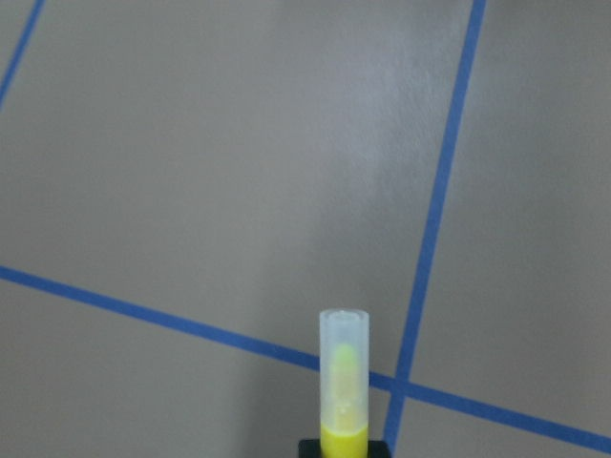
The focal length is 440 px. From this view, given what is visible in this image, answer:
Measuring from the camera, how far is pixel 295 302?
333mm

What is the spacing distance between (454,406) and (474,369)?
0.029 metres

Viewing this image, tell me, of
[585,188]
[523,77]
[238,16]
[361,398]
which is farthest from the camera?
[238,16]

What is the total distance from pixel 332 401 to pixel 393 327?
18.2 centimetres

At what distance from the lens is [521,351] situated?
306mm

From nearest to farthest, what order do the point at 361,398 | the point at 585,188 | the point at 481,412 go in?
the point at 361,398 → the point at 481,412 → the point at 585,188

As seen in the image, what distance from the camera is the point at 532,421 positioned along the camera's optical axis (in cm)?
29.6

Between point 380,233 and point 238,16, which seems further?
point 238,16

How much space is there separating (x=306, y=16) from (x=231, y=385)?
311 mm

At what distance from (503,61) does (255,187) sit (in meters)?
0.222

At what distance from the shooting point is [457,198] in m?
0.333

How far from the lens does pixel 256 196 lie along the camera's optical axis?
1.165ft

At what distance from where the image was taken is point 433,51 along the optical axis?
0.359 metres

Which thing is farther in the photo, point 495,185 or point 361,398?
point 495,185

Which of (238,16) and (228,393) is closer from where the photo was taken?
(228,393)

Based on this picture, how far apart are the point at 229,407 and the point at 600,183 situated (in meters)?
0.318

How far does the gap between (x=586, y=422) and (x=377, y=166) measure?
227 millimetres

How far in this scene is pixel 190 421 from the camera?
325mm

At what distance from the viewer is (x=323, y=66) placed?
14.59 inches

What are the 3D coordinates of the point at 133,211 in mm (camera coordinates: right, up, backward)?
(-143, 13, -366)

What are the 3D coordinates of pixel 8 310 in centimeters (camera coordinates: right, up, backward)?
(-24.5, -6.9, -36.2)

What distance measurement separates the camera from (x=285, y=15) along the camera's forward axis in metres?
0.385

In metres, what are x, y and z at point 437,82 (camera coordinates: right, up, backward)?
(0.106, 0.116, -0.353)
